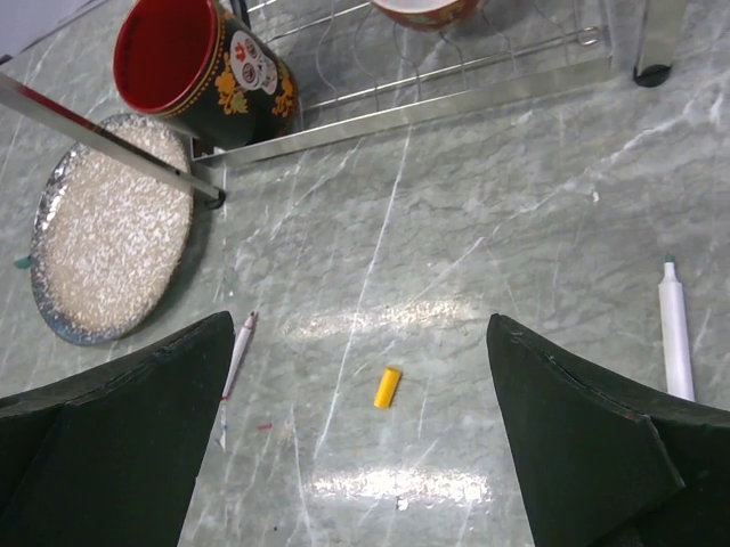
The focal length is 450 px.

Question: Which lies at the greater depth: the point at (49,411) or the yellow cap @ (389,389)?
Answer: The yellow cap @ (389,389) is more distant.

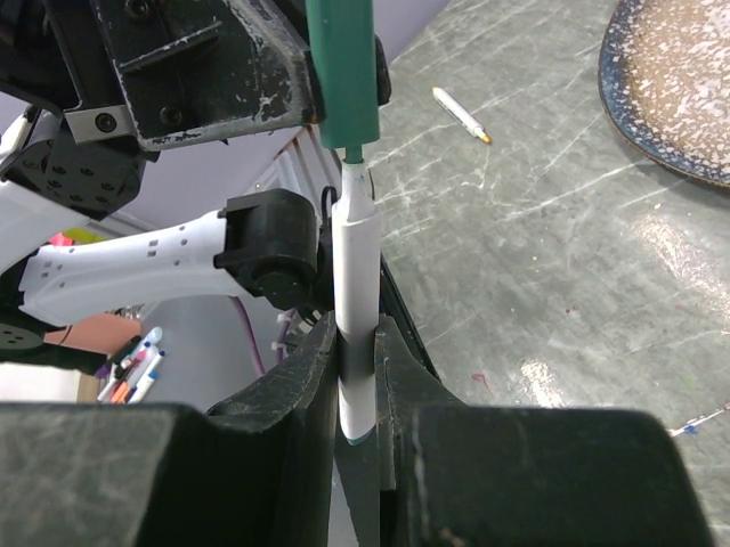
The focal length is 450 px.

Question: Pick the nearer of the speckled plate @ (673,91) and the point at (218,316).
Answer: Pretty sure it's the speckled plate @ (673,91).

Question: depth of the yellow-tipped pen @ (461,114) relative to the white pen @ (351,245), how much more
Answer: Around 335 millimetres deeper.

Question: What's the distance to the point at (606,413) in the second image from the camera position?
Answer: Depth: 34 millimetres.

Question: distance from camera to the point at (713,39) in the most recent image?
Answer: 314 millimetres, roughly.

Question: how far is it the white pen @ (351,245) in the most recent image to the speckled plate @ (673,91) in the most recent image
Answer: Roughly 324 millimetres.

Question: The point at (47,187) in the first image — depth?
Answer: Around 567 millimetres.

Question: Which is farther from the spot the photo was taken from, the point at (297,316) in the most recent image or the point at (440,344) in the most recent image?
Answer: The more distant is the point at (297,316) in the most recent image.

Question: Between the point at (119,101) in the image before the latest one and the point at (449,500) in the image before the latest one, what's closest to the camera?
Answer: the point at (449,500) in the image before the latest one

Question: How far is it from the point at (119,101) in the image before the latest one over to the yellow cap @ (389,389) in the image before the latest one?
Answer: Around 515 millimetres, point to point.

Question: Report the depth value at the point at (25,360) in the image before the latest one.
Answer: Approximately 560 millimetres.

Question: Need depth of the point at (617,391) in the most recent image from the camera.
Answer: 284 millimetres or so.

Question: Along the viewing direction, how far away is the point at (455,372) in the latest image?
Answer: 363 millimetres, roughly.

